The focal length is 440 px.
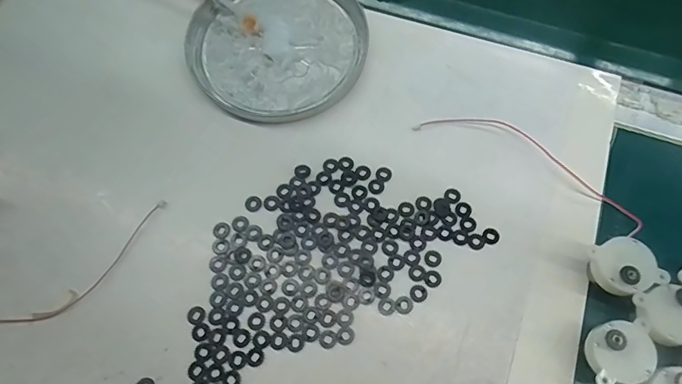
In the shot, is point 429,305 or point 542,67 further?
point 542,67

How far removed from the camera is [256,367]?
255 mm

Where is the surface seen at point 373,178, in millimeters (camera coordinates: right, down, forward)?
(22, -9, 294)

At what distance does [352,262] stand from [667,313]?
17.7 centimetres

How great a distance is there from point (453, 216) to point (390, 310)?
0.07 m

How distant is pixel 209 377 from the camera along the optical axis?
0.25 metres

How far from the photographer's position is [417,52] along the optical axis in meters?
0.33

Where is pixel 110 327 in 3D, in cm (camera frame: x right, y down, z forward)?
(-13.3, 7.9, 26.3)

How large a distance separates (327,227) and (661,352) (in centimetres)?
19.9

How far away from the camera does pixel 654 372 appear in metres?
0.22

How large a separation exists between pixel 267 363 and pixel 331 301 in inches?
1.98

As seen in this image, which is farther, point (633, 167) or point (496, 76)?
point (496, 76)

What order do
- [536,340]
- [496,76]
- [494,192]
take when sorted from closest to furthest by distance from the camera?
1. [536,340]
2. [494,192]
3. [496,76]

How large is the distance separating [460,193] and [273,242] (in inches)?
4.92

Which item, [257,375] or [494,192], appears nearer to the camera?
[257,375]

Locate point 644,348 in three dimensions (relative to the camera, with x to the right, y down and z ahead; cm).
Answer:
(16.1, 8.3, 22.1)

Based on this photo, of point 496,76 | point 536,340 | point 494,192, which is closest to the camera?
point 536,340

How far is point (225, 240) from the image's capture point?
0.28m

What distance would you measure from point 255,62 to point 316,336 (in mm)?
202

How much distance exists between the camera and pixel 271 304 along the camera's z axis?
0.27 m

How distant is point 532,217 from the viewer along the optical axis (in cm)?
27.6

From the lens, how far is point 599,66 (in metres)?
0.32

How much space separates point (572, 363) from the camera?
243mm
